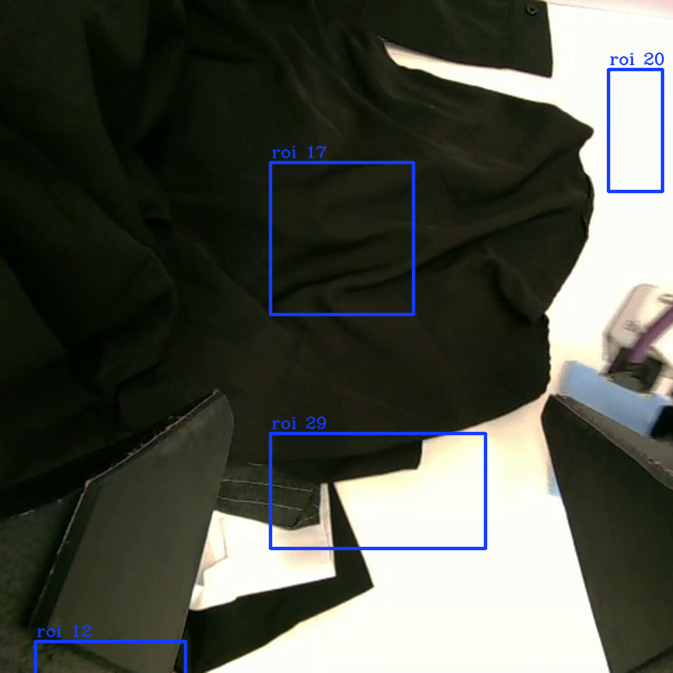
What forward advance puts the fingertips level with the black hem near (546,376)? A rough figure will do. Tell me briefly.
About 15 centimeters, forward only.
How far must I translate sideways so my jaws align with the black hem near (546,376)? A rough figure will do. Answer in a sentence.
It comes to 11 centimeters right.
